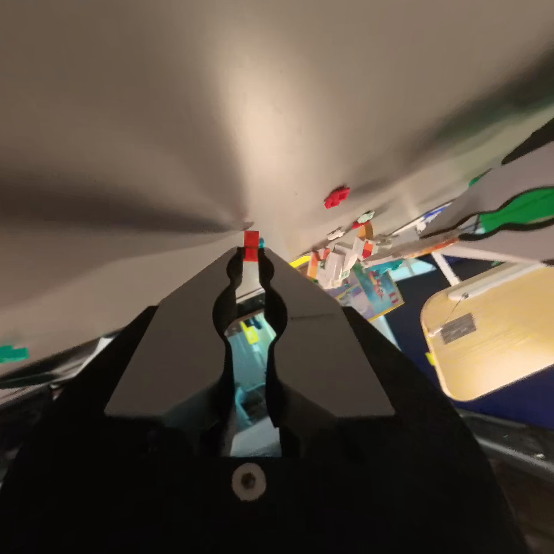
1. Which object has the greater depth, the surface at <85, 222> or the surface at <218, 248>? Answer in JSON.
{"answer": "surface at <218, 248>"}
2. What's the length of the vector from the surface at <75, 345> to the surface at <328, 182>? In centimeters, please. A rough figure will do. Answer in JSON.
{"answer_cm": 28}
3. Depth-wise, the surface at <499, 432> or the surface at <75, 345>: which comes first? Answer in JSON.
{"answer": "surface at <75, 345>"}
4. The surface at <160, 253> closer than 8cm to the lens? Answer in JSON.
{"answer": false}
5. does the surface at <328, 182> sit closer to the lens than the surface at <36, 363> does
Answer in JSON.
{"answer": true}
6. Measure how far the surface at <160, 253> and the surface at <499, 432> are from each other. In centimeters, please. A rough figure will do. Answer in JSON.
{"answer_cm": 230}
